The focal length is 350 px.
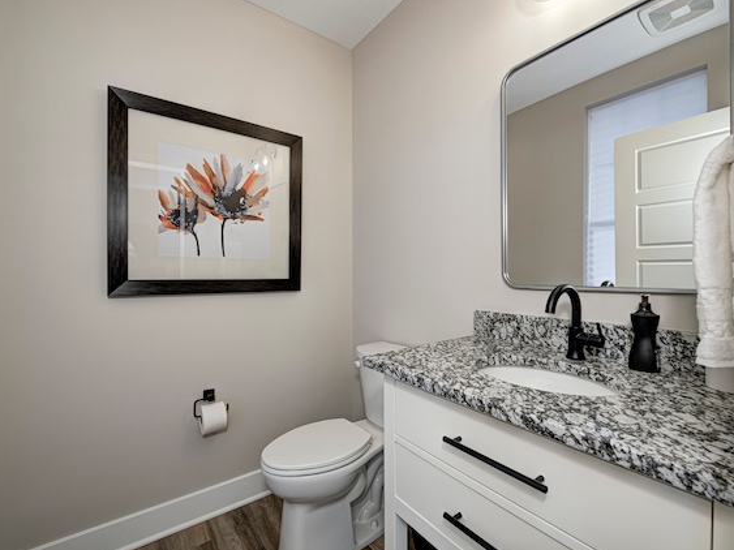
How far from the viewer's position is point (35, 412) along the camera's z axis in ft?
4.45

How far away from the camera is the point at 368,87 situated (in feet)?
6.83

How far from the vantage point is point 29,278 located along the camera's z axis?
4.38ft

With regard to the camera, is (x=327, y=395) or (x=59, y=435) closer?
(x=59, y=435)

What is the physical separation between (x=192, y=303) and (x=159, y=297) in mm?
140

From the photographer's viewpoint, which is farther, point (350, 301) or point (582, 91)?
point (350, 301)

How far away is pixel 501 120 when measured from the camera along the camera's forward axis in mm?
1372

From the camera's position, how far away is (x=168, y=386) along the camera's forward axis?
163 cm

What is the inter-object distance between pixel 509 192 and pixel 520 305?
0.44 m

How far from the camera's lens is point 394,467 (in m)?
1.10

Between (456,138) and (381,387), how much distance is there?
1.21 m

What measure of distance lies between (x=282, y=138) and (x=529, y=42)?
125 cm

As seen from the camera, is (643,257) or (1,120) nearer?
(643,257)

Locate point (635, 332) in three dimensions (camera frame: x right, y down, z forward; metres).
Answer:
(0.76, 0.16, 0.97)

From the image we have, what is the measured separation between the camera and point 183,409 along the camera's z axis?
1662 mm

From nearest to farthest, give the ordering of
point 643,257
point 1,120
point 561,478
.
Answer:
point 561,478, point 643,257, point 1,120

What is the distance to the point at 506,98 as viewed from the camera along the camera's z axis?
1.35m

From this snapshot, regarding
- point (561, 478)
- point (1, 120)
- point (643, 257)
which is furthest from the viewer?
point (1, 120)

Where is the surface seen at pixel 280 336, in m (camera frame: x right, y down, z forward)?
(-0.48, 0.35, 1.96)

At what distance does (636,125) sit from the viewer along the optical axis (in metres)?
1.06

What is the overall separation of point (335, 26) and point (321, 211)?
1.06 m

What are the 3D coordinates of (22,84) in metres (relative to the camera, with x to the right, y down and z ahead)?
(-1.30, -0.72, 1.32)

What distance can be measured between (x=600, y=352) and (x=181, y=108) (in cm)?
197
